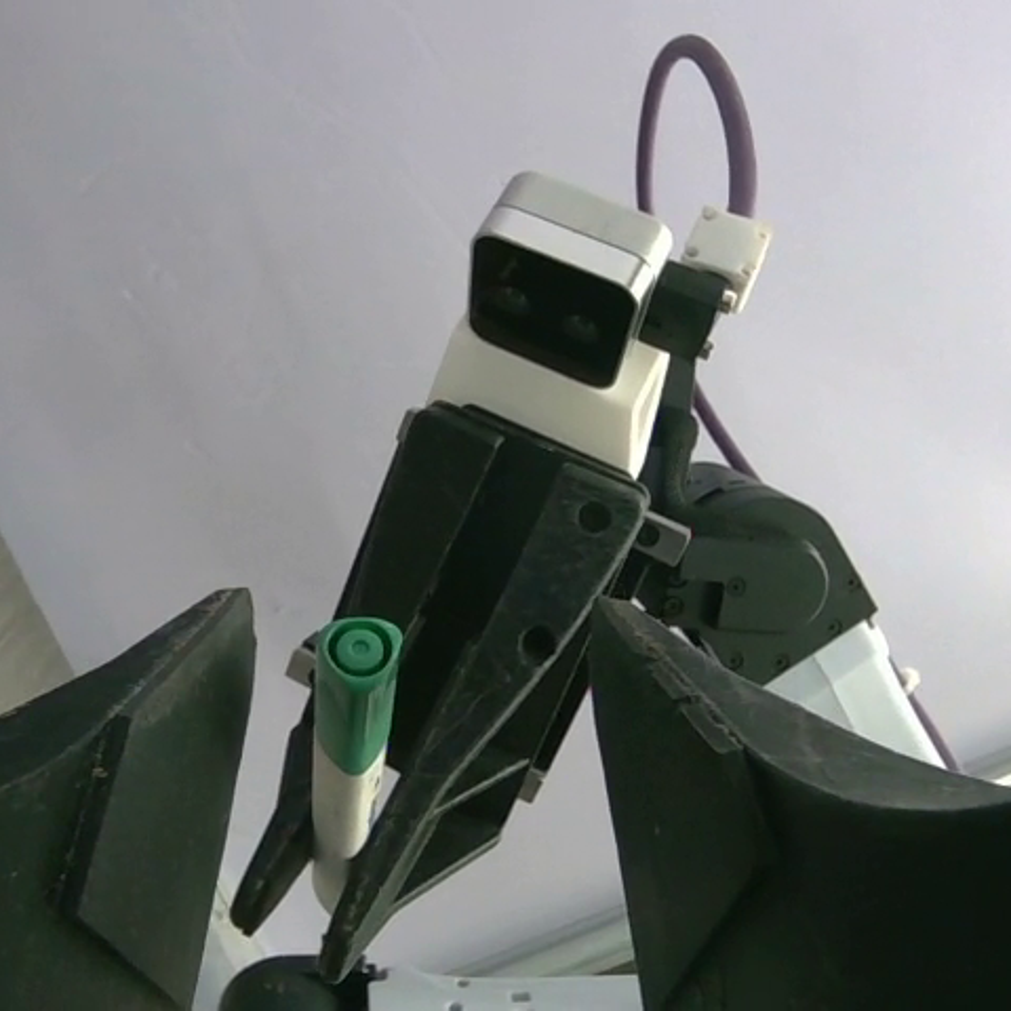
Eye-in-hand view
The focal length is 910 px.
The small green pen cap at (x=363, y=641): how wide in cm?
1.1cm
